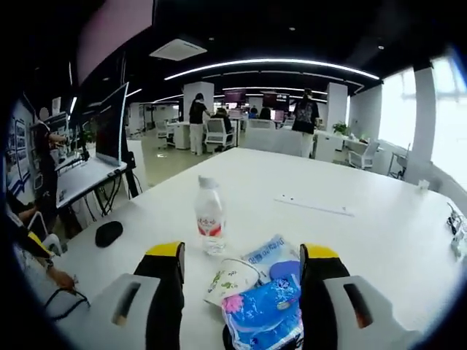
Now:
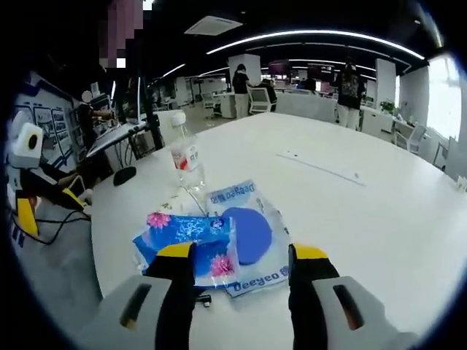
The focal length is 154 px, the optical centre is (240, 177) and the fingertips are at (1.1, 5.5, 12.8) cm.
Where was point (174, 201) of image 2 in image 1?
[234, 278]
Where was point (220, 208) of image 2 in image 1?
[262, 267]
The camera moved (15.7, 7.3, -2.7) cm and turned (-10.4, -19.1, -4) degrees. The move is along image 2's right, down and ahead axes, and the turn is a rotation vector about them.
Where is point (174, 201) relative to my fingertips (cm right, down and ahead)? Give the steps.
Same point in image 1: (234, 278)
Lens distortion: large, but it mostly cancels out here
With the camera's turn undone = (234, 278) rotated by (10.4, 19.1, 4) degrees = (279, 246)
Shift in x = 279 − 174 = 105 px
Pixels from centre = 279 − 240 = 39 px
Depth = (focal length × move right − pixels from centre × move ahead) ÷ shift = (154 × 15.7 − 39 × (-2.7)) ÷ 105 = (2417.8 − (-105.3)) ÷ 105 = 2523.1 ÷ 105 = 24.0 cm
Right of the camera ≈ -11.2 cm
Down from the camera ≈ 4.0 cm
Offset = (right, down, depth) − fingertips = (-11.2, 4.0, 24.0) − (1.1, 5.5, 12.8) = (-12.3, -1.5, 11.2) cm
Between the fingers? no
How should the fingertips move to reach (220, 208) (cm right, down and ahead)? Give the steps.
Same point in image 1: (262, 267)
Lens distortion: large, but it mostly cancels out here
With the camera's turn undone = (262, 267) rotated by (10.4, 19.1, 4) degrees = (309, 242)
Shift in x = 309 − 220 = 89 px
Pixels from centre = 309 − 240 = 69 px
Depth = (focal length × move right − pixels from centre × move ahead) ÷ shift = (154 × 15.7 − 69 × (-2.7)) ÷ 89 = (2417.8 − (-186.3)) ÷ 89 = 2604.1 ÷ 89 = 29.3 cm
Right of the camera ≈ -4.0 cm
Down from the camera ≈ 5.9 cm
Offset = (right, down, depth) − fingertips = (-4.0, 5.9, 29.3) − (1.1, 5.5, 12.8) = (-5.1, 0.4, 16.5) cm
Between the fingers? no
